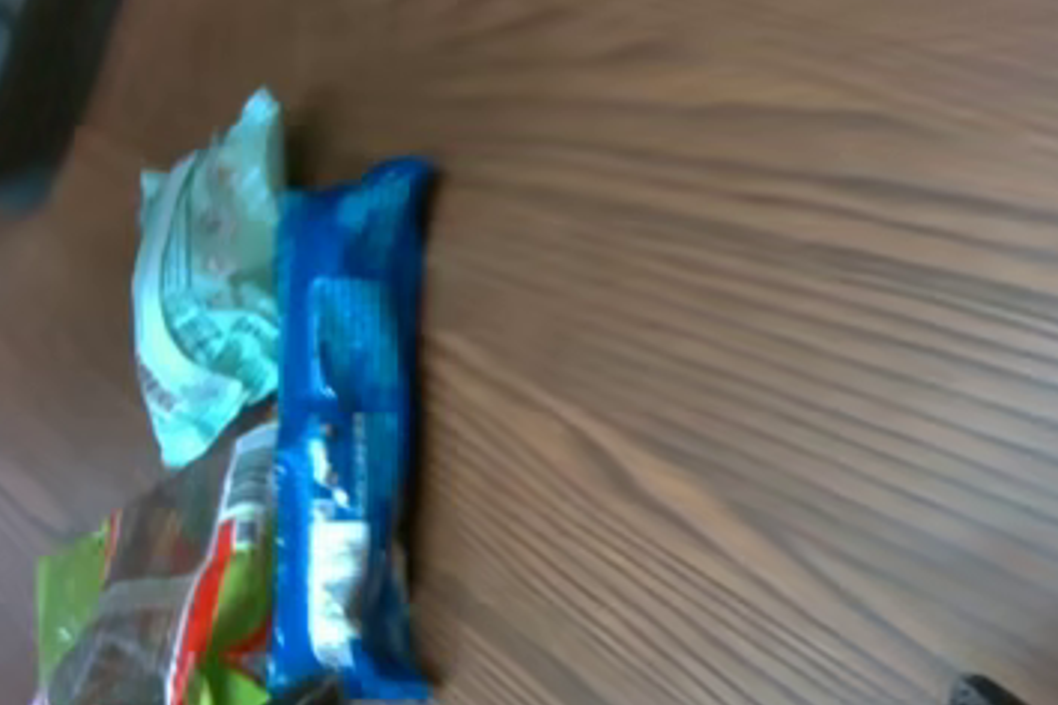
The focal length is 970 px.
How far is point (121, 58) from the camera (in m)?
0.47
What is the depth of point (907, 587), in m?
0.26
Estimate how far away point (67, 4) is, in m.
0.45
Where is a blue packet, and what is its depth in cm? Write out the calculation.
Location: (354, 225)
Opposite edges: (349, 697), (352, 183)
Apparent size = √((352 − 349)² + (697 − 183)²) = 514 px
True size ≈ 17.1 cm
Distance from the camera = focal length × true size ÷ apparent size = 970 × 17.1 ÷ 514 = 32.3 cm
